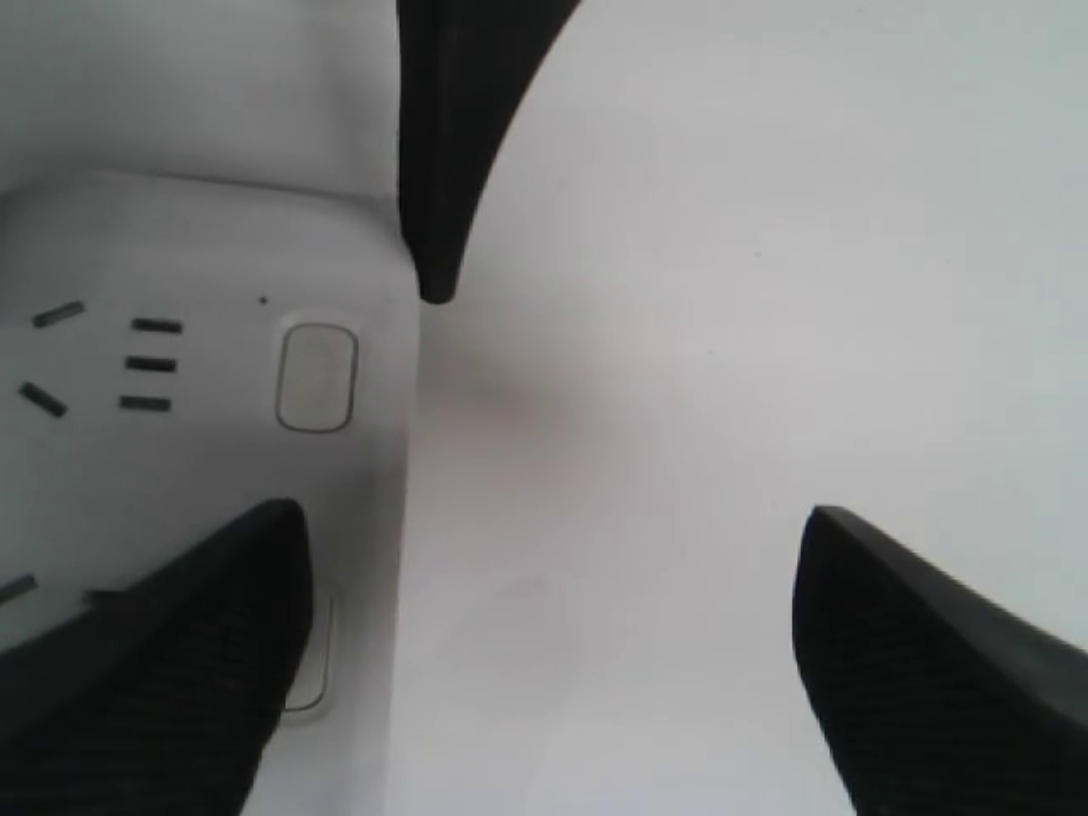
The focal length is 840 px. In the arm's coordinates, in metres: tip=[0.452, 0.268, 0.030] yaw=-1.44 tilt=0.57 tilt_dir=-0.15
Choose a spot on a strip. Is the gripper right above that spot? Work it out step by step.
Strip: at (28, 391)
Spot straight below the gripper: (505, 589)
Offset right in the picture: about -0.078 m
Offset up in the picture: about 0.030 m
Picture right, in the arm's axes = (cos(yaw), sin(yaw)) = (cos(-1.44), sin(-1.44)) = (0.130, -0.991)
Picture up, in the arm's axes = (-sin(yaw), cos(yaw)) = (0.991, 0.130)
Move = offset right * picture right + offset up * picture up = -0.078 * (0.130, -0.991) + 0.030 * (0.991, 0.130) = (0.020, 0.081) m
Goal = tip + move = (0.452, 0.268) + (0.020, 0.081) = (0.472, 0.349) m
Distance to move = sqrt(0.020^2 + 0.081^2) = 0.083 m
Lined up (within 0.02 m)? 0.083 >= 0.02, so no
